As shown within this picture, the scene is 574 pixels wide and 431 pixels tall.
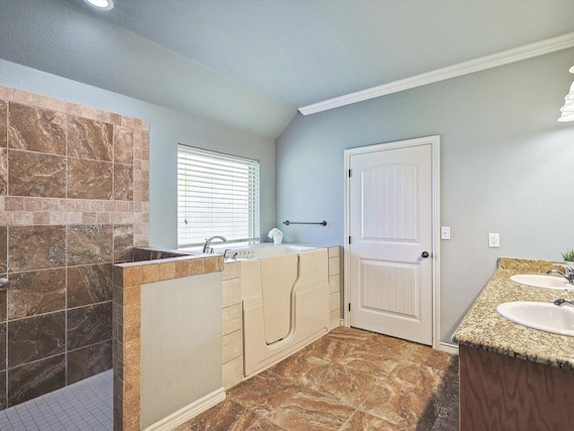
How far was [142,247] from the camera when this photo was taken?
268cm

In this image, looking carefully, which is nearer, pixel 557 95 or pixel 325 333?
pixel 557 95

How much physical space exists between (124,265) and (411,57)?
2.62 m

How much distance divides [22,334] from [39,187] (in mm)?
1015

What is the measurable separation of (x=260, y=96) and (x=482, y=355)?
10.0ft

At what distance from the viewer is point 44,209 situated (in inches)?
87.3

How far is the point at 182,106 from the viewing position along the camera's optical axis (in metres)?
2.96

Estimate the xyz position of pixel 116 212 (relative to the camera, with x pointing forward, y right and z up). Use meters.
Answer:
(2.58, -1.43, 0.02)

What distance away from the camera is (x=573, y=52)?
217cm

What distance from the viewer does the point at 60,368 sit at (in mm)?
2272

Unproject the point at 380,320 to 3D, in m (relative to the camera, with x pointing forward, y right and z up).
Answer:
(3.12, 0.99, -1.11)

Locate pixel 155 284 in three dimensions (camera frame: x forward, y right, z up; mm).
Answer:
(1756, -751, -395)

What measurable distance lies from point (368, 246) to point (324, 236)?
1.87ft

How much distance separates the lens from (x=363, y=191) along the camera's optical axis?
10.6 feet

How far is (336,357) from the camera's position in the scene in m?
2.64

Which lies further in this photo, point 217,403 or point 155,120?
point 155,120

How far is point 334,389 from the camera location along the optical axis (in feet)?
7.10

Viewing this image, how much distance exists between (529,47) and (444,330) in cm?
246

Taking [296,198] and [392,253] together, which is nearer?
[392,253]

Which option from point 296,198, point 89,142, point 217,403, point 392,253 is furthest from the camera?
point 296,198

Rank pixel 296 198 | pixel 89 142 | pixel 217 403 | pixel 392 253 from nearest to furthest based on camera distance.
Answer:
1. pixel 217 403
2. pixel 89 142
3. pixel 392 253
4. pixel 296 198

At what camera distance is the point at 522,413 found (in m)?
0.96

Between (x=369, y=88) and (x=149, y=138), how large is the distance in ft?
7.24
